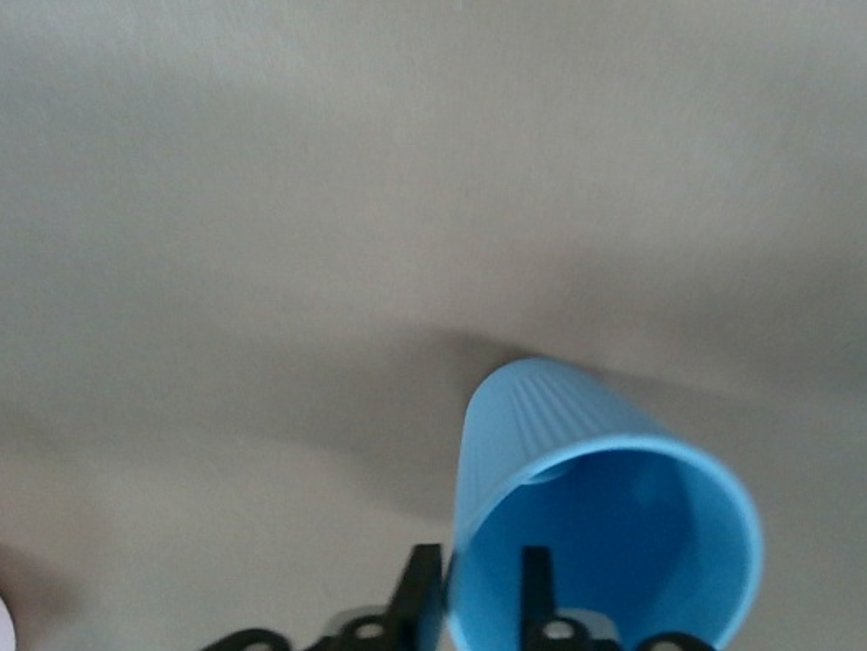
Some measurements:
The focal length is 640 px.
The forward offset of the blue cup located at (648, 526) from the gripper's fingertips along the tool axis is 4 cm.
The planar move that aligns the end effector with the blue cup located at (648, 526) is 5 cm right and 1 cm up.
